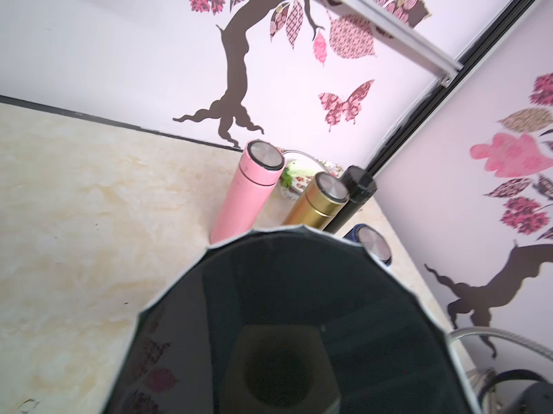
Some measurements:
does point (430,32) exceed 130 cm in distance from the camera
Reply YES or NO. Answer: NO
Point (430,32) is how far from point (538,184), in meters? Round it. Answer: Around 0.45 m, point to point.
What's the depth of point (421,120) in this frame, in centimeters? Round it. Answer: Maybe 79 cm.
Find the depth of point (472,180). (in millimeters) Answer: Point (472,180) sits about 667 mm away.
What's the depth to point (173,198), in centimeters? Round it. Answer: I'd say 49 cm.
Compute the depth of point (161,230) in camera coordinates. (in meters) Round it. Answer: About 0.43 m.
